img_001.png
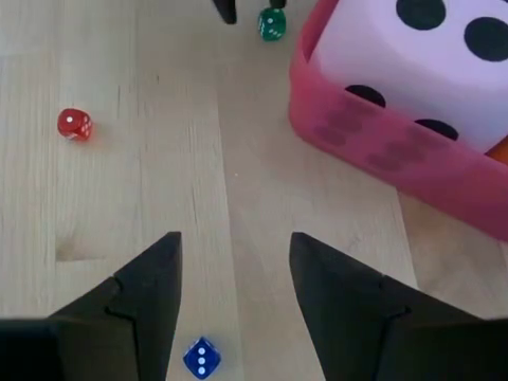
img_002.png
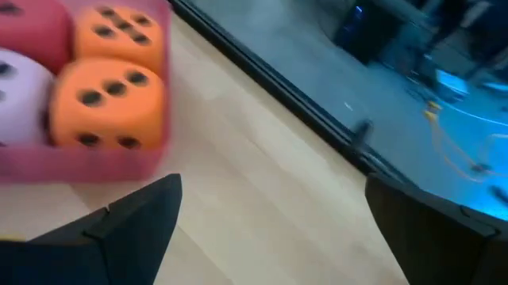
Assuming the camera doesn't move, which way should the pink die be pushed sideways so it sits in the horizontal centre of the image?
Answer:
right
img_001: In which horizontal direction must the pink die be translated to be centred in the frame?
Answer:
left
